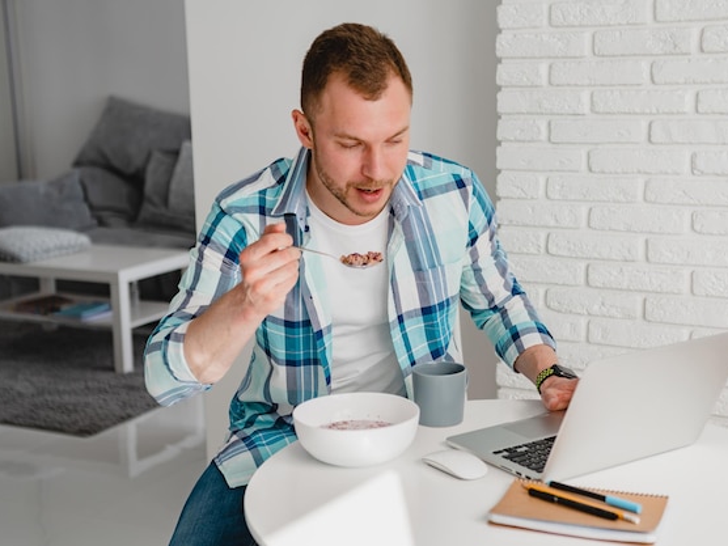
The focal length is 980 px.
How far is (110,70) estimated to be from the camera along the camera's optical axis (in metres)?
5.77

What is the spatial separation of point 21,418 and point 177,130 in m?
2.20

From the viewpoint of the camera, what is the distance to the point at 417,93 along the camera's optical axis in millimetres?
2484

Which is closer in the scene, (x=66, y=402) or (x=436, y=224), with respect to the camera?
(x=436, y=224)

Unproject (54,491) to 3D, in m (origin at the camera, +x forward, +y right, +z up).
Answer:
(3.00, -0.94, -0.66)

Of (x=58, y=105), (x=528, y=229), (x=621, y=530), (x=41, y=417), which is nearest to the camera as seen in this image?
(x=621, y=530)

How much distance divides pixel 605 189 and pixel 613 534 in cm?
124

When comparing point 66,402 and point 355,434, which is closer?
point 355,434

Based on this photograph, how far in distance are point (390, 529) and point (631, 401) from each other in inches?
13.7

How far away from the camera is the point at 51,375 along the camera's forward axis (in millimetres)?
4144

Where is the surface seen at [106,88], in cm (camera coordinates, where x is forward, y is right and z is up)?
(580, -151, 108)

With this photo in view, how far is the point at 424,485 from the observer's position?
4.04ft

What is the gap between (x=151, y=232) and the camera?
203 inches

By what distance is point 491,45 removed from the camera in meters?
2.40

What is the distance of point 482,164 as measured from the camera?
2.46 metres

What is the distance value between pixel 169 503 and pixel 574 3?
1803 mm

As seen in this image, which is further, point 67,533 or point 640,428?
point 67,533

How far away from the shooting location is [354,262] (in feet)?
5.45

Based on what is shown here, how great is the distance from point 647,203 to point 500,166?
344 millimetres

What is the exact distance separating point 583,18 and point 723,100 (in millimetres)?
346

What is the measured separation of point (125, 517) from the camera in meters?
2.80

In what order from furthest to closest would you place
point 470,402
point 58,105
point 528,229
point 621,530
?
point 58,105, point 528,229, point 470,402, point 621,530

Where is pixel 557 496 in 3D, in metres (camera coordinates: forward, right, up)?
(1.13, 0.22, -0.26)
